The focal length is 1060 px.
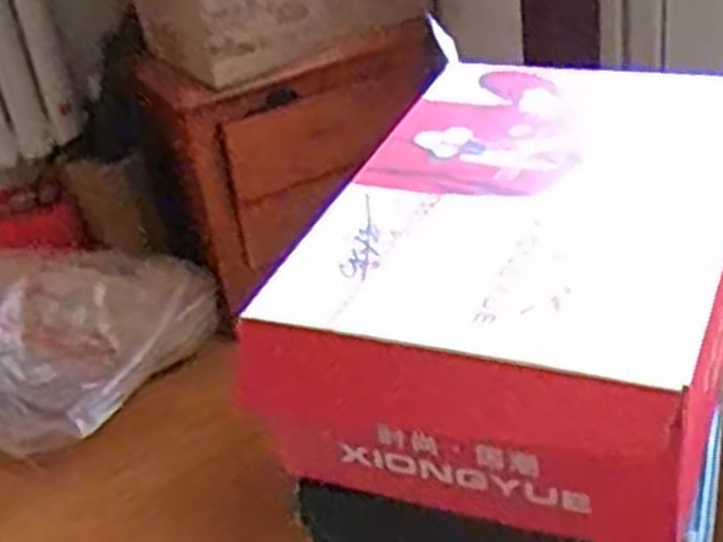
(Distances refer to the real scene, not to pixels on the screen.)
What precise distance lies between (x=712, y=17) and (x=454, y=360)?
49.81 inches

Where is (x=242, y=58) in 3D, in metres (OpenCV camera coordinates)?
(-0.182, -0.324, 1.622)

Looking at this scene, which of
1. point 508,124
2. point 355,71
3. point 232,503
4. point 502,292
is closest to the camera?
point 502,292

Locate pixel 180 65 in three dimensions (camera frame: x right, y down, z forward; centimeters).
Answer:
(-27.9, -31.6, 164.0)

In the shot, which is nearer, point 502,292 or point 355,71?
point 502,292

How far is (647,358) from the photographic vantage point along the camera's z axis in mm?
545

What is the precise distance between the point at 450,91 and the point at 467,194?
0.136m

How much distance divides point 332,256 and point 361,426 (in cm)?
9.5

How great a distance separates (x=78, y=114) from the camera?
1832 mm

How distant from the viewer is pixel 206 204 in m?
1.989

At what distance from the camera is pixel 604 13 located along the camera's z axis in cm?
176.8

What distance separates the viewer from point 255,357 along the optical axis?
0.571 meters

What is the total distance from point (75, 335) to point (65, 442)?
0.177 meters

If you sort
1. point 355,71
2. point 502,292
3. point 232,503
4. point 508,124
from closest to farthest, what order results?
1. point 502,292
2. point 508,124
3. point 232,503
4. point 355,71

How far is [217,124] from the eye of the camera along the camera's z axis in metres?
1.738

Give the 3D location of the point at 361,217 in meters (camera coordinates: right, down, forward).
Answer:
(0.000, -0.031, 0.619)

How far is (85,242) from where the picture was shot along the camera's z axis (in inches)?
81.19

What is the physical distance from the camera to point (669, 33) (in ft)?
5.537

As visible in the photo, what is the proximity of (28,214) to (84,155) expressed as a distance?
0.563ft

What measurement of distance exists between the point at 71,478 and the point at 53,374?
0.535ft

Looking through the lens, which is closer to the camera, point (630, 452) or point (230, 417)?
point (630, 452)

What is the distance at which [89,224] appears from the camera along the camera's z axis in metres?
2.036
